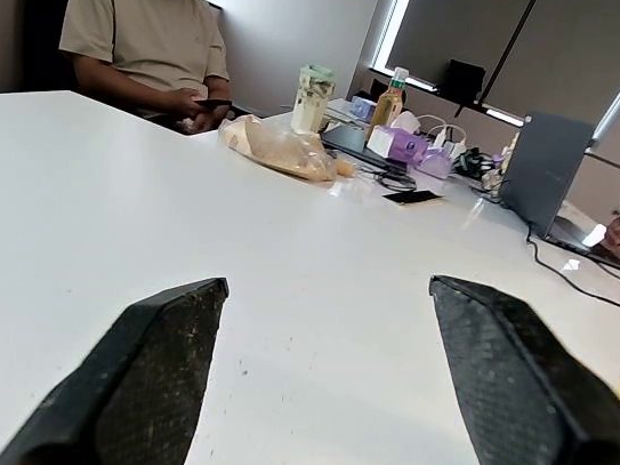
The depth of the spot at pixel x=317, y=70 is 81.2 cm.
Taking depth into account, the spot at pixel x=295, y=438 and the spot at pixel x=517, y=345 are 16.2 cm apart.
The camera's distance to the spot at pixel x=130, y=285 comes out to 25.1 cm.
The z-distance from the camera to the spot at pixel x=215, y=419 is 17.9 cm.
